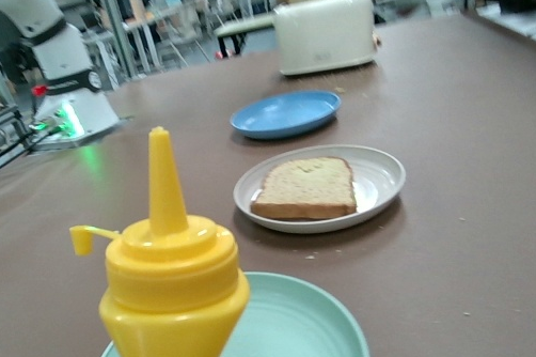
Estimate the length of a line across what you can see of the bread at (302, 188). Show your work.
True size ~ 10.4 cm
Opposite edges: (262, 188), (352, 188)
Size in the image = 352 - 262 = 90 px
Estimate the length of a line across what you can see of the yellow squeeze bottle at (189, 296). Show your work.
True size ~ 4.0 cm
Opposite edges: (106, 326), (245, 276)
Size in the image = sqrt((245 - 106)**2 + (326 - 276)**2) = 148 px
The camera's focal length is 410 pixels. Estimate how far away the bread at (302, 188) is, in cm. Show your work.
Distance from the camera = focal length * true size / size in the image = 410 * 10.4 / 90 = 47.4 cm
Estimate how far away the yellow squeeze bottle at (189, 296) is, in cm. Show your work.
Distance from the camera = focal length * true size / size in the image = 410 * 4.0 / 148 = 11.1 cm
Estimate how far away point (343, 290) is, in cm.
36.2
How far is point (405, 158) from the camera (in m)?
0.542
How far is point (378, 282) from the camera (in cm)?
35.9
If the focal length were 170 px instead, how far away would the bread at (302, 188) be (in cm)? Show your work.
Distance from the camera = focal length * true size / size in the image = 170 * 10.4 / 90 = 19.6 cm
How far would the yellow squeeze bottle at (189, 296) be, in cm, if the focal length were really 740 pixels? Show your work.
Distance from the camera = focal length * true size / size in the image = 740 * 4.0 / 148 = 20.0 cm
